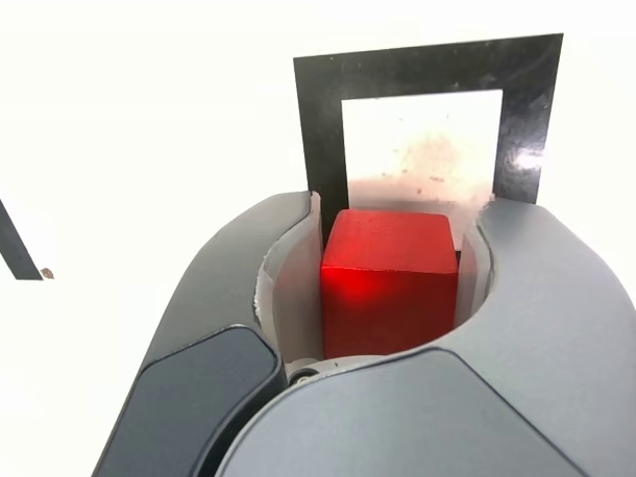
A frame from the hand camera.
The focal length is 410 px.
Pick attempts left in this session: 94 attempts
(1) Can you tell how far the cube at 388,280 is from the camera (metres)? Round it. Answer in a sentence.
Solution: Judging by eye, the cube at 388,280 is 0.12 metres from the camera.
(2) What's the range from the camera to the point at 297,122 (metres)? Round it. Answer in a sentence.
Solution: The z-distance from the camera to the point at 297,122 is 0.17 metres.
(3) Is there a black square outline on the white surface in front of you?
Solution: Yes, there is a black square outline on the white surface.
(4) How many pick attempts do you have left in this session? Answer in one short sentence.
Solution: I have 94 attempts left.
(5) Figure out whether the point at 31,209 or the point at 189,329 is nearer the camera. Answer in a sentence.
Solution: Of the point at 189,329 and the point at 31,209, nearest the camera position is the point at 189,329.
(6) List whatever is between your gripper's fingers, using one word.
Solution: Cube
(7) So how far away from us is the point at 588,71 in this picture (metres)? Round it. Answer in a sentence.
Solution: Judging by eye, the point at 588,71 is 0.14 metres from the camera.
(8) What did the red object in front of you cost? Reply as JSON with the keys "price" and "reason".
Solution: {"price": null, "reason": "I can't tell the price from a photo."}
